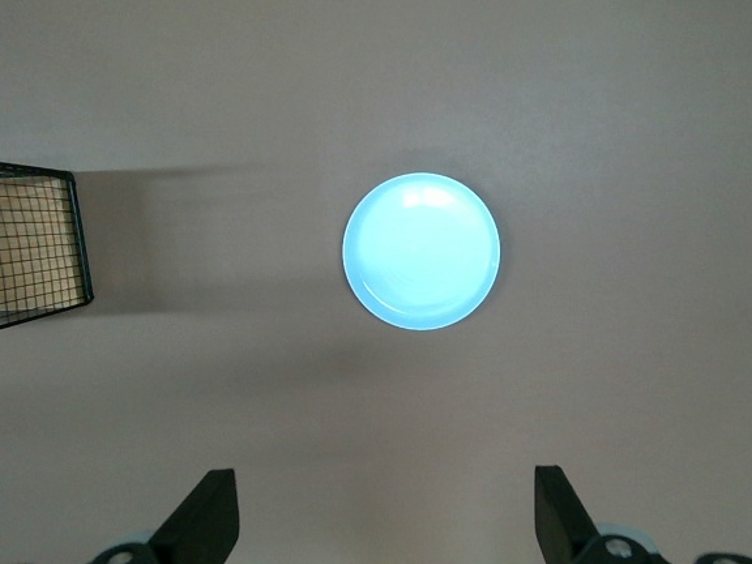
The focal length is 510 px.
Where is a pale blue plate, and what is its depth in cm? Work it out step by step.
Position in the image: (421, 235)
Opposite edges: (342, 251), (499, 251)
Apparent size = 499 - 342 = 157 px
Actual size ≈ 18.5 cm
Distance = focal length * actual size / apparent size = 510 * 18.5 / 157 = 60.1 cm
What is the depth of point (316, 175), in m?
0.59
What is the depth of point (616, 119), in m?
0.58
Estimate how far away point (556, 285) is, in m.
0.62
